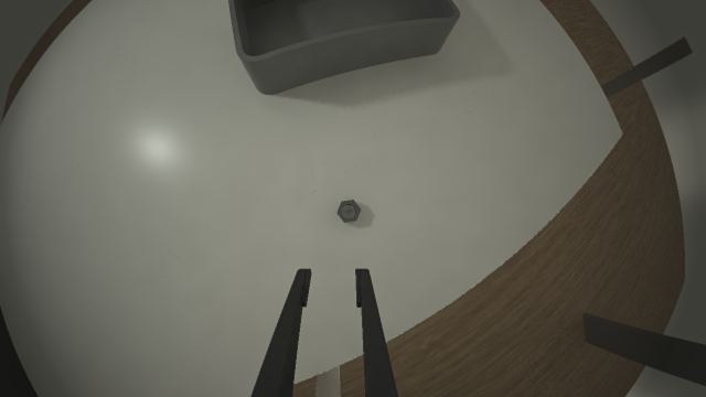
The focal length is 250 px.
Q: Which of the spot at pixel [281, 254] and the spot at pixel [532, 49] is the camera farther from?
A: As for the spot at pixel [281, 254] and the spot at pixel [532, 49], the farther away is the spot at pixel [532, 49].
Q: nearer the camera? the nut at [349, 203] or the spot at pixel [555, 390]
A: Of the spot at pixel [555, 390] and the nut at [349, 203], the one nearer the lens is the nut at [349, 203].
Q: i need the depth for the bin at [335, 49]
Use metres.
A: The photo places the bin at [335, 49] at a depth of 0.204 m.
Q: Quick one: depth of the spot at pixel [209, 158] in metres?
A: The spot at pixel [209, 158] appears at a camera distance of 0.232 m.
